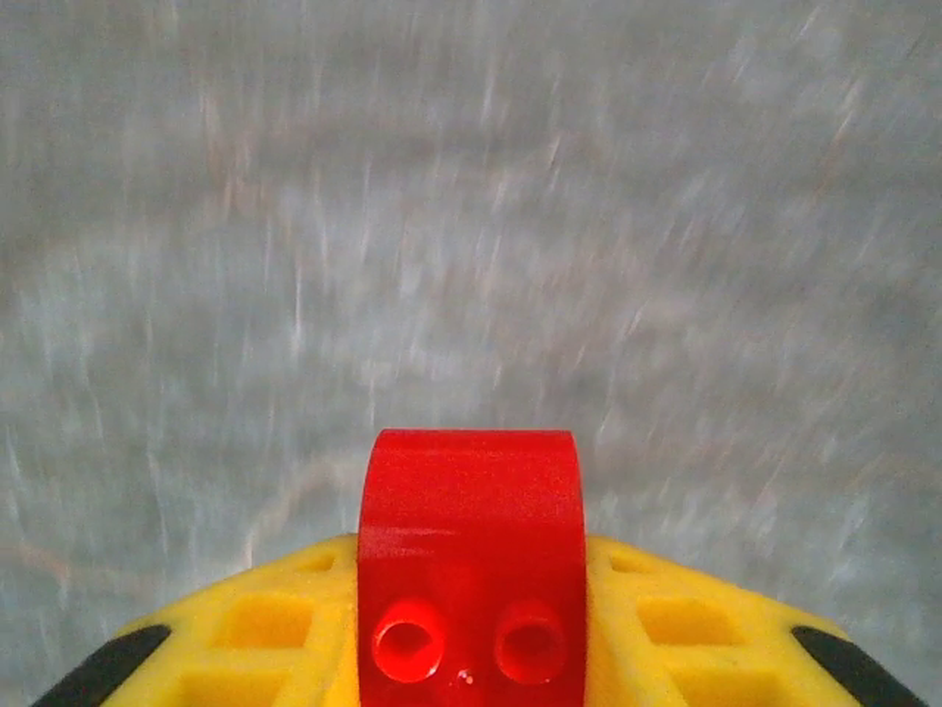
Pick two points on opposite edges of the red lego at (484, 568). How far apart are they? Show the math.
True span ≈ 3.0 cm
Endpoints: (358, 568), (585, 568)
Apparent span = 585 − 358 = 227 px
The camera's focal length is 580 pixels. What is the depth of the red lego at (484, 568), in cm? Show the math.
Distance from the camera = focal length × true span ÷ apparent span = 580 × 3.0 ÷ 227 = 7.7 cm
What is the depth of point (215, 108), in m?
0.192
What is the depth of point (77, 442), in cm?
18.4
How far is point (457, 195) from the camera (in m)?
0.180
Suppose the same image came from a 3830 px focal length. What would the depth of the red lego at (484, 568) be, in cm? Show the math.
Distance from the camera = focal length × true span ÷ apparent span = 3830 × 3.0 ÷ 227 = 50.6 cm
